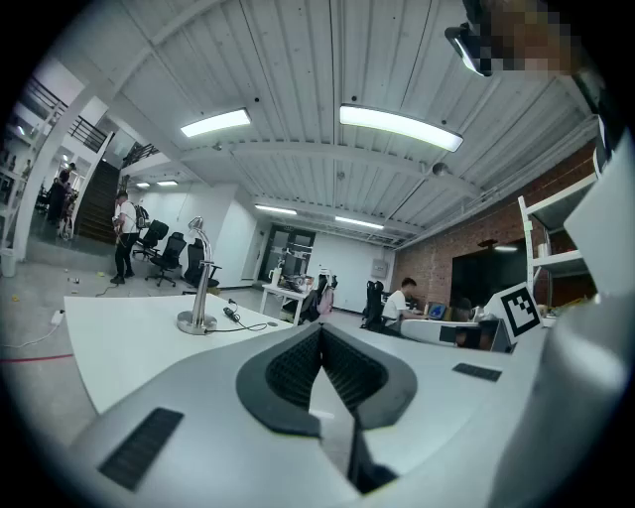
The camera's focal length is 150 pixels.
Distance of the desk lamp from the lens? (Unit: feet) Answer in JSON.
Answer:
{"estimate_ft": 1.4}
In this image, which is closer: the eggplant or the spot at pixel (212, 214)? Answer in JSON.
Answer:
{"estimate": null}
